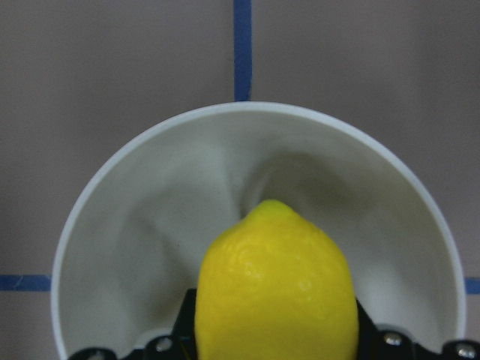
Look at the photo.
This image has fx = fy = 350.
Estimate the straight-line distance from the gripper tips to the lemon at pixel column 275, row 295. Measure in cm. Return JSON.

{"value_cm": 5.1}

